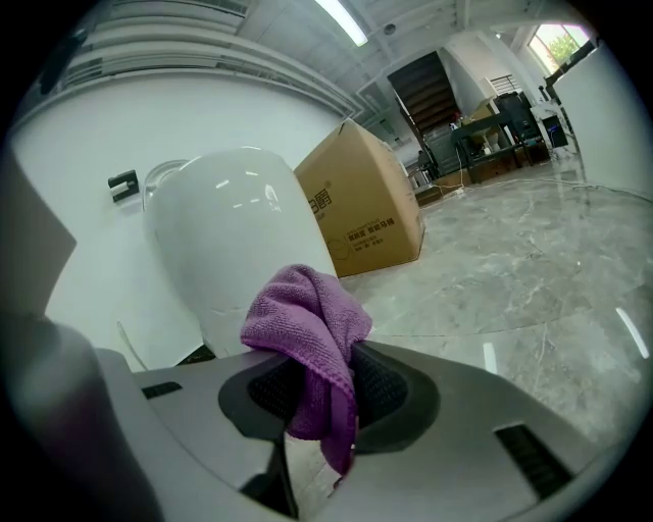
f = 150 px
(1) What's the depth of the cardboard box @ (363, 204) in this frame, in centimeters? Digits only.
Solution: 62.5
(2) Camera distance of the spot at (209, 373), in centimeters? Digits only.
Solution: 5.3
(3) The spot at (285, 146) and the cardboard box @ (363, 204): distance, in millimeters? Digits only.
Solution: 1351
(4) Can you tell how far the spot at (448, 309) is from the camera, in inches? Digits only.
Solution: 11.3
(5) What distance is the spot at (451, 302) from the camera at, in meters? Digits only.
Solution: 0.298
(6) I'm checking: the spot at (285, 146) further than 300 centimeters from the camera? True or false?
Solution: false
